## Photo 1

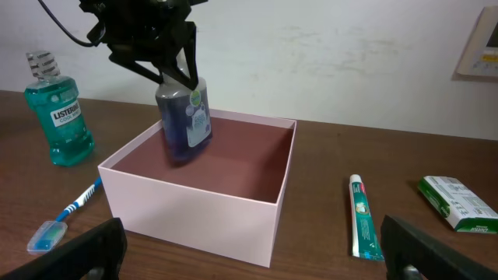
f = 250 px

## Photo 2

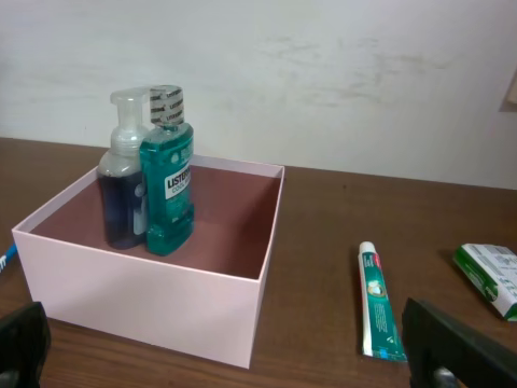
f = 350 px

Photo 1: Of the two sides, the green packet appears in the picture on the right.
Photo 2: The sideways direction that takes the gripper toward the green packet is right.
